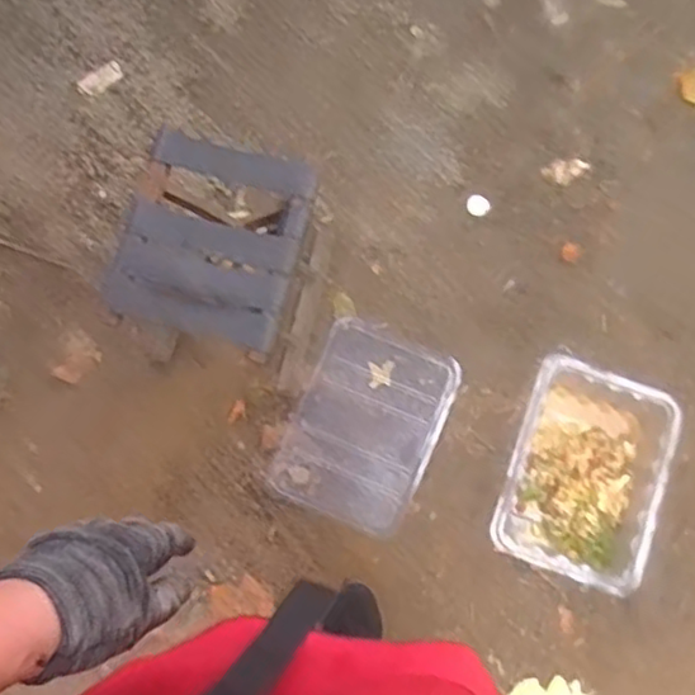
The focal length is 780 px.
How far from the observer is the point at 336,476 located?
130.2 centimetres

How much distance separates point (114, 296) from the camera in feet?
3.610

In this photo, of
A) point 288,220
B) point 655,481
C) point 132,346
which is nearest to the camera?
point 288,220

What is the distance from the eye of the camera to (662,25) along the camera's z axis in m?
1.464

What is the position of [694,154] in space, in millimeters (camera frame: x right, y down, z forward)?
(641, -357, 1424)

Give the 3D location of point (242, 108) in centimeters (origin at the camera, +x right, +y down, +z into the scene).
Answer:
(-19.3, -44.3, 145.3)

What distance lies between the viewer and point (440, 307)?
136.9 centimetres

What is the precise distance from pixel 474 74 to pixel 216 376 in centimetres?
74.3

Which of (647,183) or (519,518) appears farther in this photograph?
(647,183)

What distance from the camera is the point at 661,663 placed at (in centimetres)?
124.2

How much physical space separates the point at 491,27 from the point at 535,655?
1.129 meters

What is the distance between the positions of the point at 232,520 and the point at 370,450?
0.257 m

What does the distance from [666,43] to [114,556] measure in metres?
1.425

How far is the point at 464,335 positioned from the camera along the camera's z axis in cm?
136.1

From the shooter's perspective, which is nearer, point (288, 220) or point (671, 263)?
point (288, 220)

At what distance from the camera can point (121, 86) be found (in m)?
1.462

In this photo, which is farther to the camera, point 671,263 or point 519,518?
point 671,263

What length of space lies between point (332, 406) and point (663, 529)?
59.0 centimetres

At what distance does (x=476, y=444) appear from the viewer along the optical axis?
1.313 m

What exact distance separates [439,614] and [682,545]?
421 mm

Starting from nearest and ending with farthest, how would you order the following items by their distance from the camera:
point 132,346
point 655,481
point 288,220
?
point 288,220
point 655,481
point 132,346

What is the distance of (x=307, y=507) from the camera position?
51.23 inches

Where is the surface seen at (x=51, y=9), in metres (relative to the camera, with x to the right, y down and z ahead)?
(-0.547, -0.625, 1.462)
